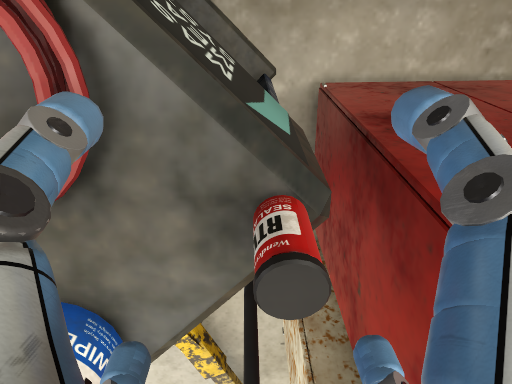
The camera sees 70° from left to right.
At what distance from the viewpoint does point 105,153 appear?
0.308 metres

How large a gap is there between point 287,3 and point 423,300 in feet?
3.236

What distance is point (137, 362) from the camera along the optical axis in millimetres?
136

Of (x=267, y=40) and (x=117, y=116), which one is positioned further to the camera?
(x=267, y=40)

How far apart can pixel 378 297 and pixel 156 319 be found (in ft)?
1.517

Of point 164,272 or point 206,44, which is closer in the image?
point 164,272

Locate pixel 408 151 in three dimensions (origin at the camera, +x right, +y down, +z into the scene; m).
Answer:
(0.267, -0.071, 0.644)

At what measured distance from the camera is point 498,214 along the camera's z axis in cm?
5.4

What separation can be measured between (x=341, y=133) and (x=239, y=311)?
3.575 ft

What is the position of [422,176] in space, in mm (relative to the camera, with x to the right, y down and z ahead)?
(248, -23, 550)

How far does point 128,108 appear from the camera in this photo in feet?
0.957

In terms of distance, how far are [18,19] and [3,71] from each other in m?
0.062

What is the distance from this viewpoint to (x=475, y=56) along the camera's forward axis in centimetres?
123.7

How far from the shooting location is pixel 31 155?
6.8cm

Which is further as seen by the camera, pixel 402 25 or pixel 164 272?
pixel 402 25

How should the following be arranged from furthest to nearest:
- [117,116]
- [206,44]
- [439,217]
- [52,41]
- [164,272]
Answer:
1. [439,217]
2. [206,44]
3. [164,272]
4. [117,116]
5. [52,41]

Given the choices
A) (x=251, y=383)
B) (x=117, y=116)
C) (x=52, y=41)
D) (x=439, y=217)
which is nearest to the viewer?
(x=52, y=41)

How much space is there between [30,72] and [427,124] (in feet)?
0.828

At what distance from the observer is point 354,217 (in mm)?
851

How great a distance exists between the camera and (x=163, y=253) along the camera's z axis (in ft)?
1.164

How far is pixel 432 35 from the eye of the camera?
1204 millimetres

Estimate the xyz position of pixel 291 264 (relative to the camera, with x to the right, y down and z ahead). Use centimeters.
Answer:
(2.3, 4.7, 24.0)

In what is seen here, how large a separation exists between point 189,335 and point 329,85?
45.27 inches
